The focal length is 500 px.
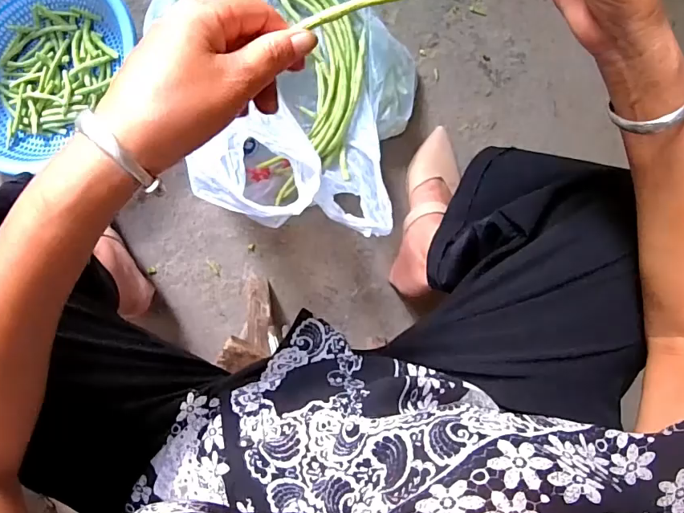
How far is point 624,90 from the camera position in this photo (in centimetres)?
23.5

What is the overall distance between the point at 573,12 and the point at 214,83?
200mm

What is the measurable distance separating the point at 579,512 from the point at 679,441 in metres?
0.085

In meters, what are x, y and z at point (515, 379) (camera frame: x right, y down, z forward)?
(0.139, 0.096, 0.367)

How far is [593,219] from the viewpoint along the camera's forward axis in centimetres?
35.3

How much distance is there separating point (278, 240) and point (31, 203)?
0.527 m

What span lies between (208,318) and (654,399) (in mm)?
586

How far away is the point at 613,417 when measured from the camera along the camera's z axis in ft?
1.175

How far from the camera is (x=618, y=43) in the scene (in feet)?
0.713

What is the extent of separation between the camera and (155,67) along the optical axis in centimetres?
18.7

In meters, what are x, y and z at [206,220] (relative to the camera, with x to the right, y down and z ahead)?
(-0.188, -0.051, 0.671)

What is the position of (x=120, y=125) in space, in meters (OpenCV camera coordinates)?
(-0.090, -0.054, 0.183)

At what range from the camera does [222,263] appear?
2.241ft

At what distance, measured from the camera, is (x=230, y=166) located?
0.472m

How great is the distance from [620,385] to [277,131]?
40.5cm

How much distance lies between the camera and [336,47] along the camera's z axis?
1.955 ft

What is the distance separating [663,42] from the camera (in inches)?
7.85
